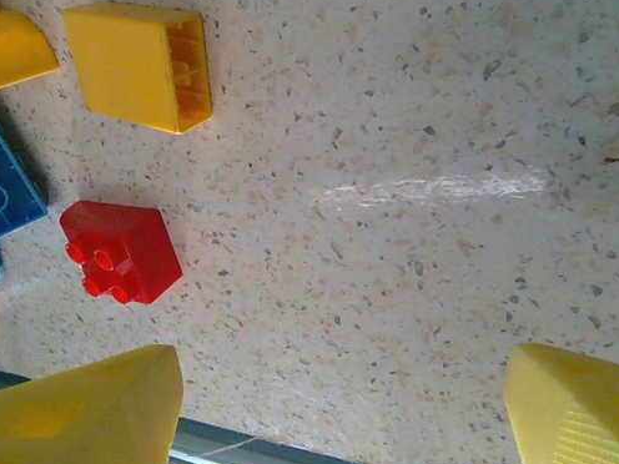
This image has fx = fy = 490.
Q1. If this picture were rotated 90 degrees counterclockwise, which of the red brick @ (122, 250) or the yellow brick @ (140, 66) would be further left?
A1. the yellow brick

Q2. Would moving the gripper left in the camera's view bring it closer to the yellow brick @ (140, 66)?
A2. yes

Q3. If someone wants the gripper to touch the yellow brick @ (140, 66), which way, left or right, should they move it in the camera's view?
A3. left

